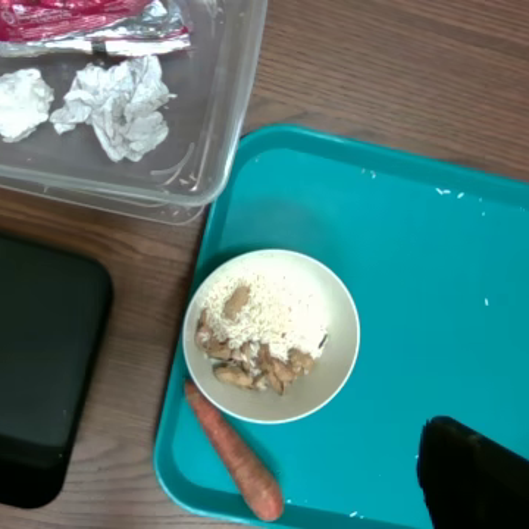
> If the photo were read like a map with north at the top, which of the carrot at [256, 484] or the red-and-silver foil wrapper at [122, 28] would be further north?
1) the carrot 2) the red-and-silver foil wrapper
2
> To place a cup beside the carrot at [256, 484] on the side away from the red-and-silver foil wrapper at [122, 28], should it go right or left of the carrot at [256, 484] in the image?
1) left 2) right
2
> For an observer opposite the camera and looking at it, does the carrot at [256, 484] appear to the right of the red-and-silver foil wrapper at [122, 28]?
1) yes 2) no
2
